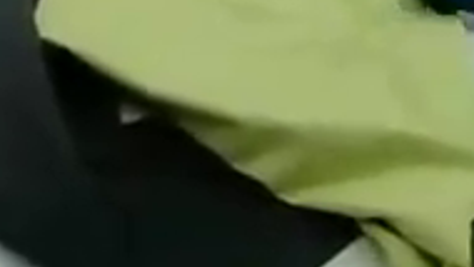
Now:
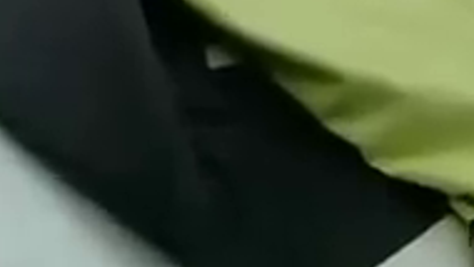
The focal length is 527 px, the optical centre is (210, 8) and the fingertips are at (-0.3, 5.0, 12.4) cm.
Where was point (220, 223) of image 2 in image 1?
[127, 265]
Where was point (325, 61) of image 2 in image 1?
[227, 109]
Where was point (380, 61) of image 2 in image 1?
[288, 99]
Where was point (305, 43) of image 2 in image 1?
[210, 93]
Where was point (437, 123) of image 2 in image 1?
[347, 153]
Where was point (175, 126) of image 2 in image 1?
[83, 180]
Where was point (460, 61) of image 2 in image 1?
[373, 87]
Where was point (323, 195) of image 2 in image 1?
[233, 230]
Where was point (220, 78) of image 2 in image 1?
[131, 131]
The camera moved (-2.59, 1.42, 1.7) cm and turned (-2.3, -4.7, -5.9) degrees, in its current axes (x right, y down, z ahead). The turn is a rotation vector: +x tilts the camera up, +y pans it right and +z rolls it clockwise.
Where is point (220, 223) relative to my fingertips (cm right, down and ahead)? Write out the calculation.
Same point in image 1: (127, 265)
Lens distortion: too large to triangulate
Estimated depth ≈ 15.7 cm
Right of the camera ≈ 0.3 cm
Down from the camera ≈ 6.8 cm
From the fingertips = (right, down, depth) - fingertips = (0.3, 6.8, 15.7) - (-0.3, 5.0, 12.4) = (0.6, 1.8, 3.3) cm
Would the fingertips close on that exact spot? no
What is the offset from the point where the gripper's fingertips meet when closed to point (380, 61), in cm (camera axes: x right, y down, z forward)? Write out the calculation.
Same point in image 1: (288, 99)
Lens distortion: too large to triangulate
Estimated depth ≈ 22.7 cm
Right of the camera ≈ 7.6 cm
Down from the camera ≈ 2.4 cm
From the fingertips = (right, down, depth) - fingertips = (7.6, 2.4, 22.7) - (-0.3, 5.0, 12.4) = (7.9, -2.6, 10.3) cm
Would the fingertips close on that exact spot? no
